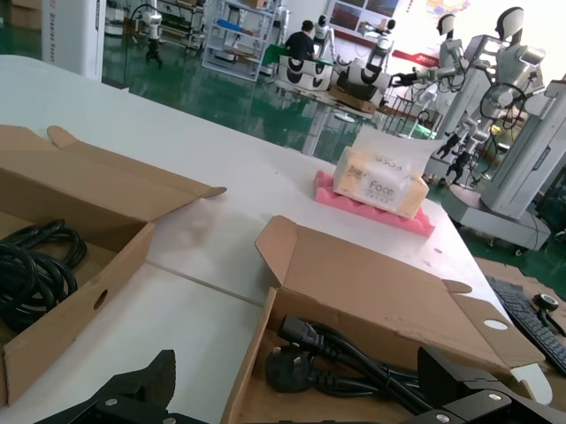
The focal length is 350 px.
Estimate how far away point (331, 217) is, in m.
0.605
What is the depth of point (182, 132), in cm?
77.0
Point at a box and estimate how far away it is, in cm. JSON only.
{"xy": [109, 196], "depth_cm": 39.2}
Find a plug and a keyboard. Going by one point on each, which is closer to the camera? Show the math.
Plug: at (287, 364), depth ≈ 27.2 cm
Keyboard: at (519, 308), depth ≈ 124.4 cm
Compare the depths: 27.2 < 124.4
Closer to the camera: plug
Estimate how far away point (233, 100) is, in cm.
465.6
